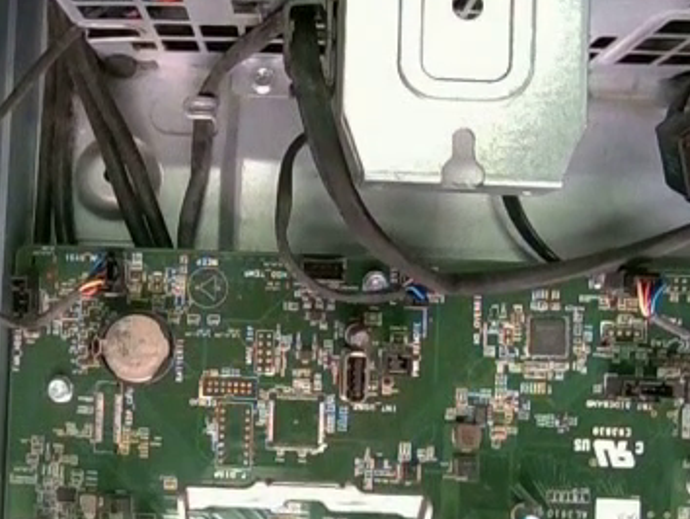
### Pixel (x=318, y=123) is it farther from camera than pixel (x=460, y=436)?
no

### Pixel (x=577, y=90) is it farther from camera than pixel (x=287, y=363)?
no

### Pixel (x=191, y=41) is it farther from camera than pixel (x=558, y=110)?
yes

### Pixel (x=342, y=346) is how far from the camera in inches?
9.2 inches

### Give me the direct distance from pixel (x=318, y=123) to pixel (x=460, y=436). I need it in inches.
4.5 inches

